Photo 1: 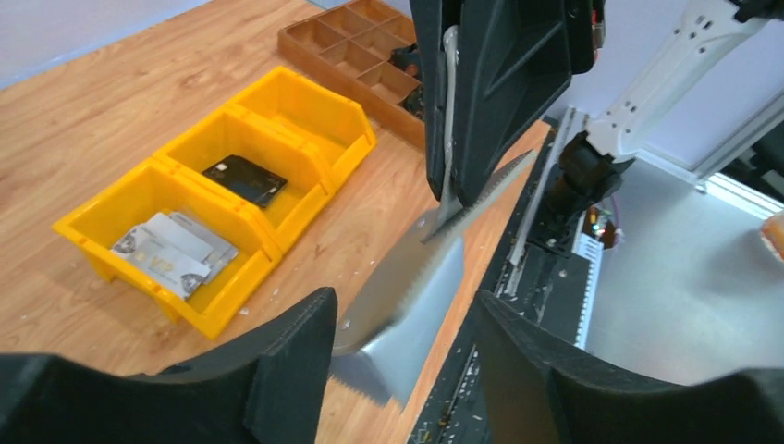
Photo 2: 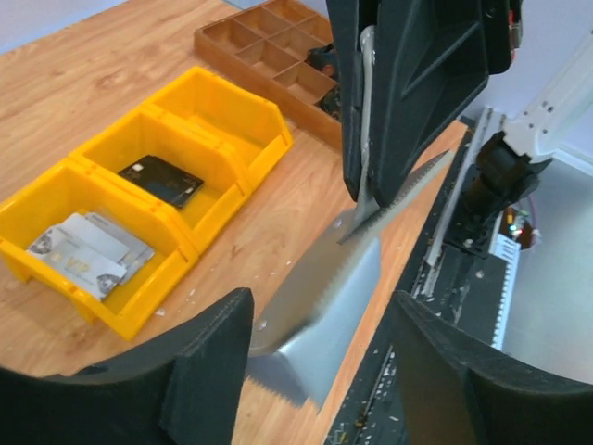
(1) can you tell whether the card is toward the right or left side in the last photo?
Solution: left
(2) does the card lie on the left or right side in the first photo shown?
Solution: left
